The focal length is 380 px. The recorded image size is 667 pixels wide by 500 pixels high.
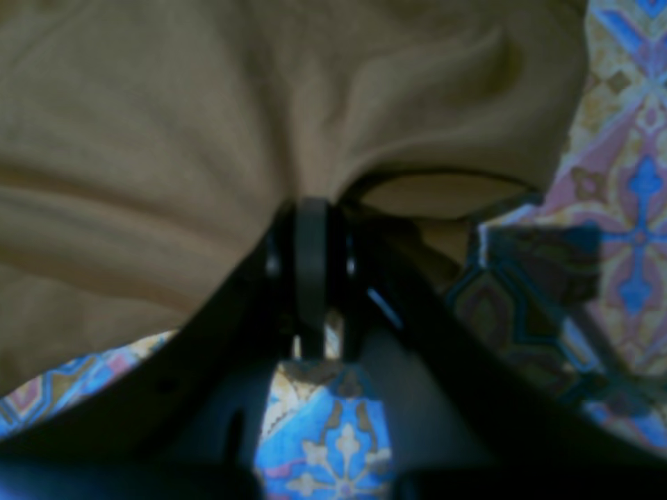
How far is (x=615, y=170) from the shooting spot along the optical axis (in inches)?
6.72

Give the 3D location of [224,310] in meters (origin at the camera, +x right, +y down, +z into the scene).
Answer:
(-0.021, 0.012, 0.074)

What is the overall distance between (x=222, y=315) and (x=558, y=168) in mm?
162

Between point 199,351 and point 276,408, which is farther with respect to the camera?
point 276,408

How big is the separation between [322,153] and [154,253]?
81mm

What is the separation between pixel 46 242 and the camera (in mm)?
161

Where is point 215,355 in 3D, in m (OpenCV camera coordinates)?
(-0.020, 0.018, 0.063)

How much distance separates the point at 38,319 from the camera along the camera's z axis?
0.17m

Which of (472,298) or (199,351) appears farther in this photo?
(472,298)

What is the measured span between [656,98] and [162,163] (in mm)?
214

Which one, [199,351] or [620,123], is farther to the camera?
[620,123]

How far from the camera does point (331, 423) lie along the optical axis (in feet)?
0.63

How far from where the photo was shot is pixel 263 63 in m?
0.15

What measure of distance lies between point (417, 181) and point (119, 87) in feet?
0.42

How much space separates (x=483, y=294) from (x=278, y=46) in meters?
0.14

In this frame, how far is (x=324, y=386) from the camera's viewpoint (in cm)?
19.1

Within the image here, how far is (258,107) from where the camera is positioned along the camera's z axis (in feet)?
0.51

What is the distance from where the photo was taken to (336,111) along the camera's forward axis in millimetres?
152

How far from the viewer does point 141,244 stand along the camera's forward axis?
157 millimetres

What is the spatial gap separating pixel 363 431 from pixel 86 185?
17.1 cm

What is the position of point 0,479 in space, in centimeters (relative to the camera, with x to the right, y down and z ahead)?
(-3.6, 2.5, 4.0)
